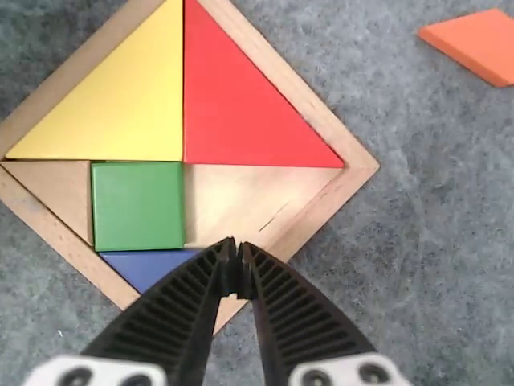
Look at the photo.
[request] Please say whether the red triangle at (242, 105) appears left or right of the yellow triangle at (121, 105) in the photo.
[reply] right
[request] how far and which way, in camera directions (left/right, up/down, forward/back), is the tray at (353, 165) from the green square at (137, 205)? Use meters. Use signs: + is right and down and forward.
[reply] [0.094, -0.018, 0.011]
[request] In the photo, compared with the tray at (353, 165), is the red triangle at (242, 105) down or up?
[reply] up
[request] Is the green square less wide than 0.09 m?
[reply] yes
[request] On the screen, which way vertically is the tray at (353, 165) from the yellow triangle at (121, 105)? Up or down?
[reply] down
